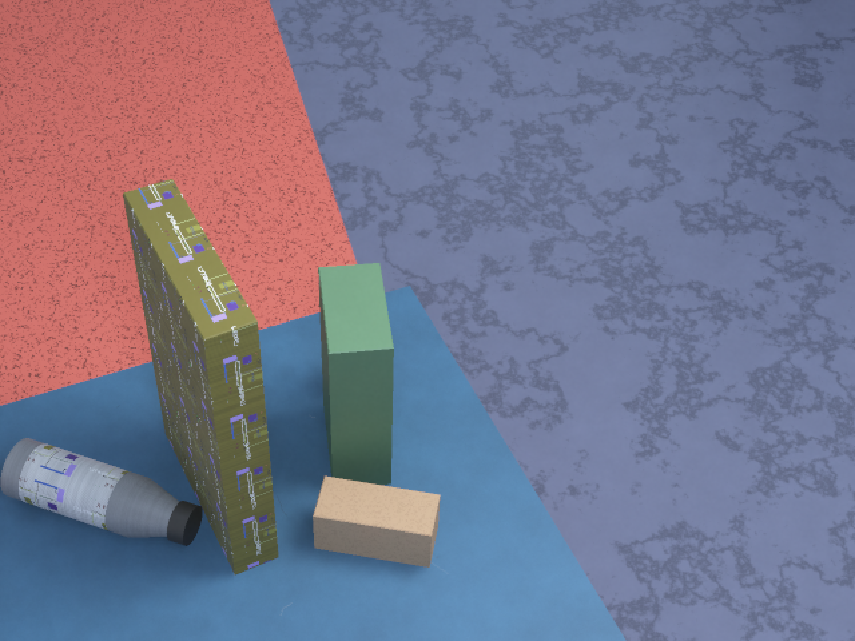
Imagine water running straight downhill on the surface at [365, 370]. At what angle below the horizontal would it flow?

90 deg

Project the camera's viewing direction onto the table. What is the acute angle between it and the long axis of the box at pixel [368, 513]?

82 deg

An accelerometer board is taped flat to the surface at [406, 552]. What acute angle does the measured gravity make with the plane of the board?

0 deg

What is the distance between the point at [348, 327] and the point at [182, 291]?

14.9 cm

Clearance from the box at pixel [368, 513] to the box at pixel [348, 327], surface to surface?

1.8 cm

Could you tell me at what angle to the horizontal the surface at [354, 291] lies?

0 deg

